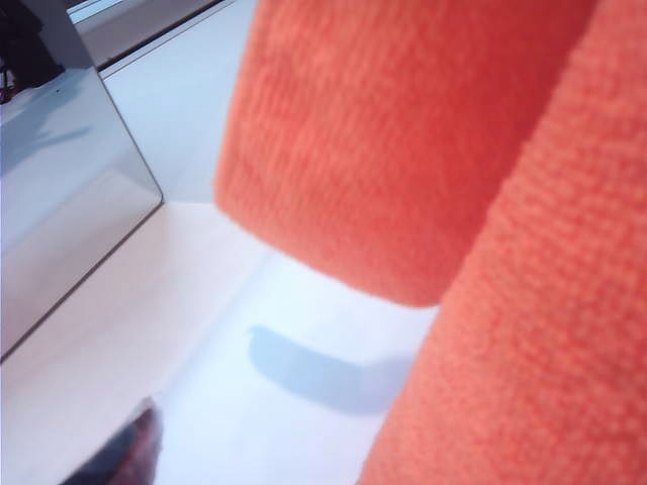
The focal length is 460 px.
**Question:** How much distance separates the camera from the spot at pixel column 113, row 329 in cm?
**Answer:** 26.7 centimeters from the camera.

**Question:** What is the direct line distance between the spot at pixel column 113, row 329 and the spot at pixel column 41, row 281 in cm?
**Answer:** Around 5.0 centimeters, point to point.

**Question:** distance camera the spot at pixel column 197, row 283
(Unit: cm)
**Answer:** 28.7 centimeters.

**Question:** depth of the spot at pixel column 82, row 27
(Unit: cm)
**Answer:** I'd say 56.4 centimeters.

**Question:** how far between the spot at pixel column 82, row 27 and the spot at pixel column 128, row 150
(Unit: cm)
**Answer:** Approximately 37.6 centimeters.

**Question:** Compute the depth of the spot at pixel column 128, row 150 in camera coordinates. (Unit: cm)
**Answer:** The spot at pixel column 128, row 150 sits about 30.0 centimeters away.

